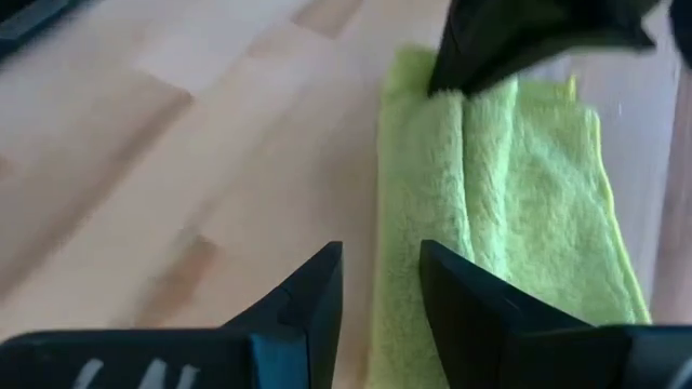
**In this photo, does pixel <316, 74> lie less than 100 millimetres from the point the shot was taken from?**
no

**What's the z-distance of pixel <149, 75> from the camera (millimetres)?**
183

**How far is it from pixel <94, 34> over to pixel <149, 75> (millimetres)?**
46

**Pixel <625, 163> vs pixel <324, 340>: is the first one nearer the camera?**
no

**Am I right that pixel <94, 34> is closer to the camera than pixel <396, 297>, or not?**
no

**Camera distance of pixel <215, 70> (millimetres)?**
188

